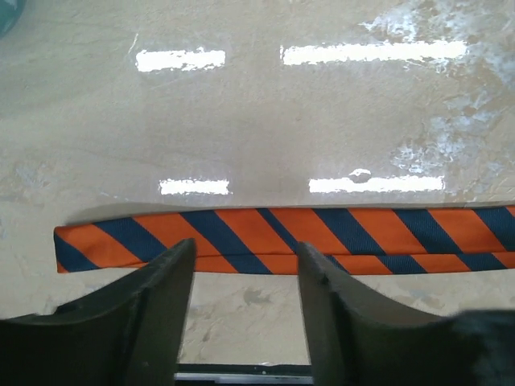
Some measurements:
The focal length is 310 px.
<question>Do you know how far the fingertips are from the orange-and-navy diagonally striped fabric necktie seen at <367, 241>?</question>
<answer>11.4 cm</answer>
